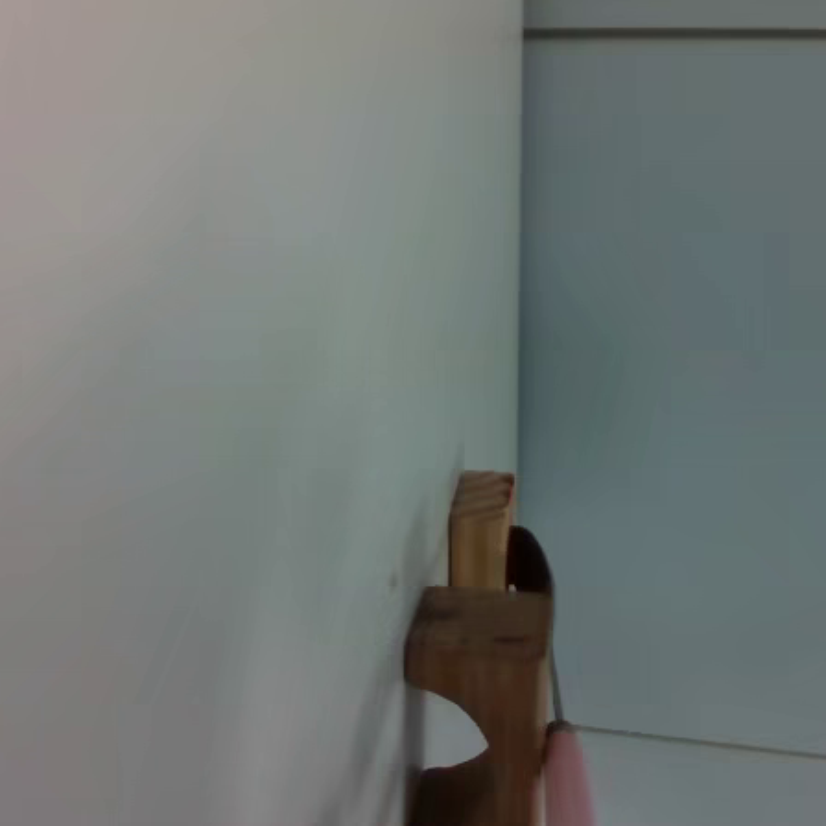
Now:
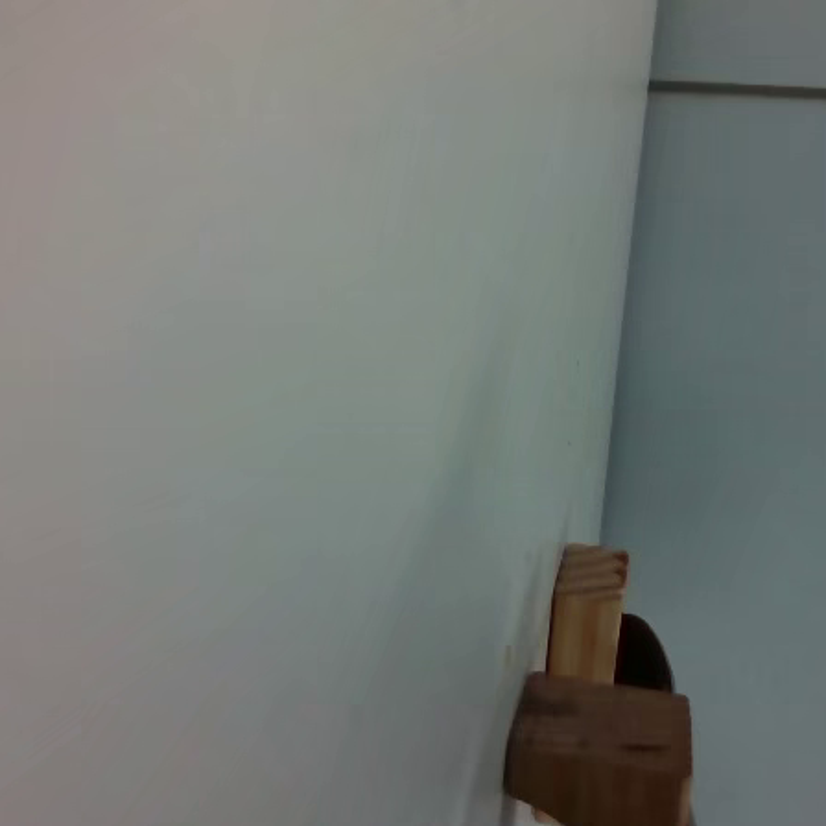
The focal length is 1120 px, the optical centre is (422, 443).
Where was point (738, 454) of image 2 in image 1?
[632, 364]
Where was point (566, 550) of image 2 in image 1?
[462, 478]
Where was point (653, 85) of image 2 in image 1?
[528, 33]
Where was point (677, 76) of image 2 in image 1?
[550, 23]
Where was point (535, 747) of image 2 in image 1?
[426, 647]
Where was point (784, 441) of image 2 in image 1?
[672, 350]
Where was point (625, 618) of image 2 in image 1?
[513, 530]
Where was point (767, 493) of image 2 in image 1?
[661, 396]
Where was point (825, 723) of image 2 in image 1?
[725, 594]
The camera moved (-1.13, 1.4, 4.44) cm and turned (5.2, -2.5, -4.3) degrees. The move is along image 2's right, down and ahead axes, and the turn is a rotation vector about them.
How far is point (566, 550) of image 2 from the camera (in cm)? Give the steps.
Match in image 1: (462, 478)
Lens distortion: small
With the camera's turn undone = (462, 478) rotated by (-5.2, 2.5, 4.3) degrees = (505, 585)
Parallax in x = 505 - 566 = -61 px
Pixels from centre = 505 - 422 = 83 px
Depth = (focal length * move right - pixels from centre * move ahead) / parallax = (1120 * (-1.13) - 83 * 4.44) / (-61) = (-1265.6 - 368.52) / (-61) = -1634.12 / (-61) = 26.8 cm
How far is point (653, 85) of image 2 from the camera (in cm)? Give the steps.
Match in image 1: (528, 33)
Lens distortion: small
With the camera's turn undone = (528, 33) rotated by (-5.2, 2.5, 4.3) degrees = (600, 153)
Parallax in y = 153 - 85 = 68 px
Pixels from centre = 153 - 443 = -290 px
Depth = (focal length * move down - pixels from centre * move ahead) / parallax = (1120 * 1.4 - (-290) * 4.44) / 68 = (1568 - (-1287.6)) / 68 = 2855.6 / 68 = 42.0 cm
